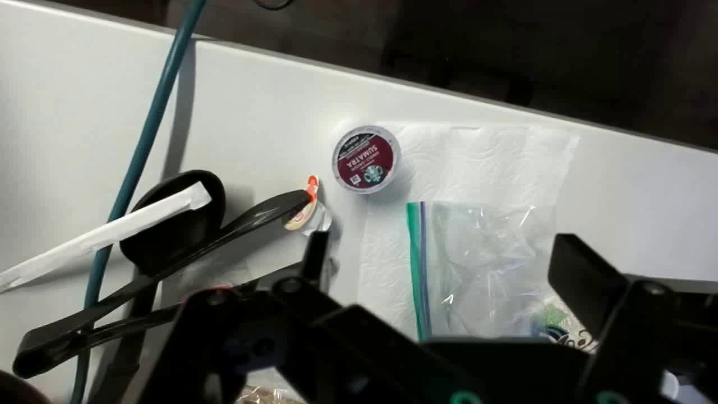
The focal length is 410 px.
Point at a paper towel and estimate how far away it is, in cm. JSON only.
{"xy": [387, 269], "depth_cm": 38.7}
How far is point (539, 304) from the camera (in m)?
0.44
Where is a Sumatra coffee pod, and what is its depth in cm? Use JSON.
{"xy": [365, 160], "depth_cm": 29.5}
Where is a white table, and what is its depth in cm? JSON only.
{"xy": [252, 107], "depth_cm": 29.5}
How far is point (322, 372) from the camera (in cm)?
9.6
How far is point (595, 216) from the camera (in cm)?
41.7
